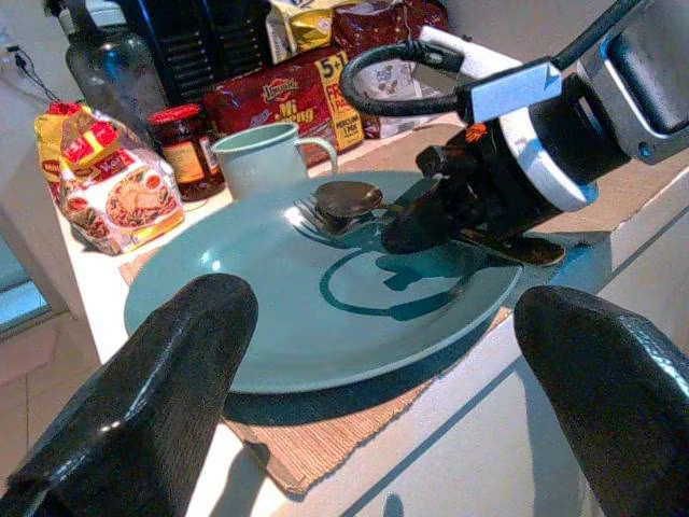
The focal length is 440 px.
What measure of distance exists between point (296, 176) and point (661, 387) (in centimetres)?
36.3

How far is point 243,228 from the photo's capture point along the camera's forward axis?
34.1cm

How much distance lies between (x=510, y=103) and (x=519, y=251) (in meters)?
0.112

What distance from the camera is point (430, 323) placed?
0.744 ft

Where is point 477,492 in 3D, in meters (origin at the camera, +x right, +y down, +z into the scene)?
(0.095, 0.173, 0.321)

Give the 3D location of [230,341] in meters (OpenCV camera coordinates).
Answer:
(-0.024, 0.017, 0.089)

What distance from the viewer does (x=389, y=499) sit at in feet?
0.813

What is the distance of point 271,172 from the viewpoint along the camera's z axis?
15.12 inches

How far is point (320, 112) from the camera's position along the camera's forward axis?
1.758 ft

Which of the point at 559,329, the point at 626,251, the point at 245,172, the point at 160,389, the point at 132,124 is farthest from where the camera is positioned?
the point at 132,124

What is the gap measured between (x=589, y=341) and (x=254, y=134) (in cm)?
41.1

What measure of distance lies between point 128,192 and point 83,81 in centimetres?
18.6

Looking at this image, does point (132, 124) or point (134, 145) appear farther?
point (132, 124)

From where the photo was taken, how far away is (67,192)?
1.331ft

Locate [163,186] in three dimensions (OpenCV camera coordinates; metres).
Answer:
(-0.194, -0.075, 0.457)

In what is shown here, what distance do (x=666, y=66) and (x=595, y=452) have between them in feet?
0.495

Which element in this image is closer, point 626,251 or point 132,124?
point 626,251

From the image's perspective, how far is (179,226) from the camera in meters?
0.470

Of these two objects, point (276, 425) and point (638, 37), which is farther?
point (276, 425)

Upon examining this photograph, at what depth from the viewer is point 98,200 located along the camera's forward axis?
0.412 meters

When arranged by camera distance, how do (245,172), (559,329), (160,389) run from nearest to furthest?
(160,389) < (559,329) < (245,172)

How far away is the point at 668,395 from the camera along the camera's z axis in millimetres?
61

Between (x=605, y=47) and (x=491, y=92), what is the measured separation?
0.197 ft
